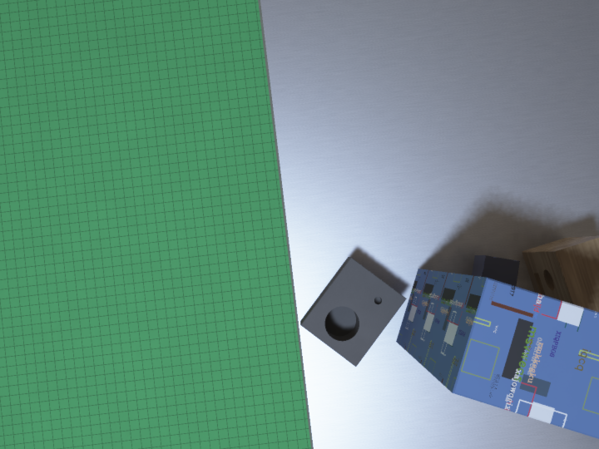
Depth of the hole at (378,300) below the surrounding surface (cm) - 0.8 centimeters
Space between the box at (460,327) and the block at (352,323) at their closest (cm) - 0.8 centimeters
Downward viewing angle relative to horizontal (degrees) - 88 deg
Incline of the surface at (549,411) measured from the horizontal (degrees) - 0 deg
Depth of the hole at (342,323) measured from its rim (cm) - 3.0 centimeters
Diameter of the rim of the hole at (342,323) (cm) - 2.6 centimeters
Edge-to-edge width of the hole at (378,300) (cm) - 0.6 centimeters
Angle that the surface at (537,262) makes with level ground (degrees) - 90 deg
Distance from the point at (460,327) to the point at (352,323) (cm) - 18.1 centimeters
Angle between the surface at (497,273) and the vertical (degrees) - 90 deg
